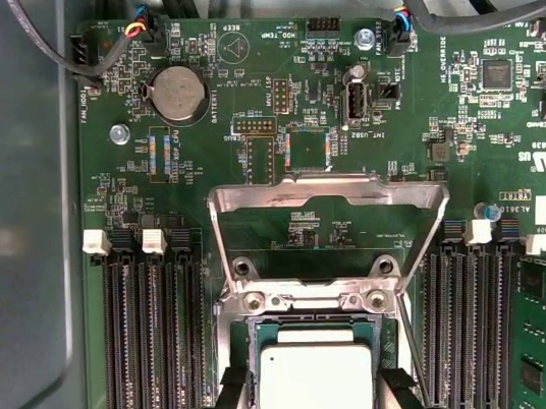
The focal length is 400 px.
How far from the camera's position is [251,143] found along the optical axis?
157mm

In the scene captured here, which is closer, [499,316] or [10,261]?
[10,261]

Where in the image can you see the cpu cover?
(326,188)

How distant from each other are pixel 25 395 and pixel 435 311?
0.145 m

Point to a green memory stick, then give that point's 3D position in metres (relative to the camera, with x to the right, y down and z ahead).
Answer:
[544, 343], at (0.093, 0.048, 0.130)

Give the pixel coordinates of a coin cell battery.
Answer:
(179, 90)

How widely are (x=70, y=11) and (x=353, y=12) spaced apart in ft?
0.365

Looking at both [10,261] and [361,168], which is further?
[361,168]

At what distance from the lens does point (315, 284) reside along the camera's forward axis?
0.147m

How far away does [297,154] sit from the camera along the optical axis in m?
0.157

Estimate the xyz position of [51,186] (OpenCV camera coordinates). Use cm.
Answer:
(-7.9, -0.6, 14.6)

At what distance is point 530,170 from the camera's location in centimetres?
15.4

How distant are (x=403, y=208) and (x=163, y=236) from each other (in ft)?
0.307

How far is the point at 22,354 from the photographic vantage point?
127 mm

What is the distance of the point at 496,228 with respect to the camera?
0.141 m

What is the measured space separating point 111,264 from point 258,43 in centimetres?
10.0

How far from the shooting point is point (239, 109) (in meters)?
0.158

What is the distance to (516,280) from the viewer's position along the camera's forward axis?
14.6 centimetres

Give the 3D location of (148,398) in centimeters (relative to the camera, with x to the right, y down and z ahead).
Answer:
(-4.9, 7.6, 15.5)
